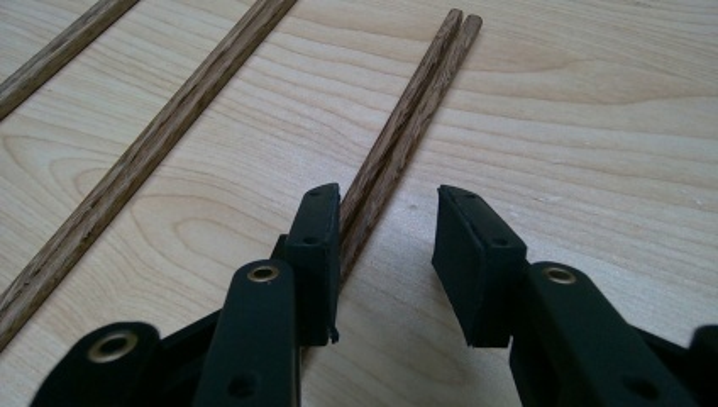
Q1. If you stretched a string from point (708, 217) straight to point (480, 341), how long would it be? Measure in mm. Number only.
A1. 95

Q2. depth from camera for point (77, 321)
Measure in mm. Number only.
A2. 115

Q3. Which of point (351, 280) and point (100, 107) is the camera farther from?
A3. point (100, 107)

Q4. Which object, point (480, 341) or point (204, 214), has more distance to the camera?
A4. point (204, 214)

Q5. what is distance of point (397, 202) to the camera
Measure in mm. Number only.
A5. 125

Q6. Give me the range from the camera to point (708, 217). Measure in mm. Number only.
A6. 114

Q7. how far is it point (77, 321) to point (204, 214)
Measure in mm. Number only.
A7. 50

